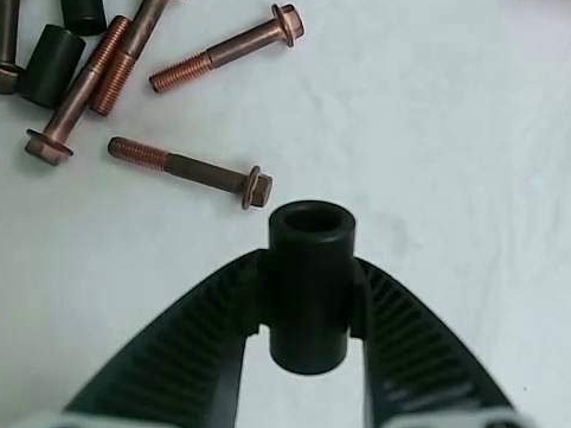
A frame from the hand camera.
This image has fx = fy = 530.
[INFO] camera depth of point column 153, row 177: 249 millimeters
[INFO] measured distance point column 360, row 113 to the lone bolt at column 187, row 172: 86 millimeters
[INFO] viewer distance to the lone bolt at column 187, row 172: 240 millimeters
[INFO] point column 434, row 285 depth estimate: 248 millimeters
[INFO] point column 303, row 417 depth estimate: 243 millimeters
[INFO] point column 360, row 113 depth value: 253 millimeters
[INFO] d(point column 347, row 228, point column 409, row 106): 143 millimeters
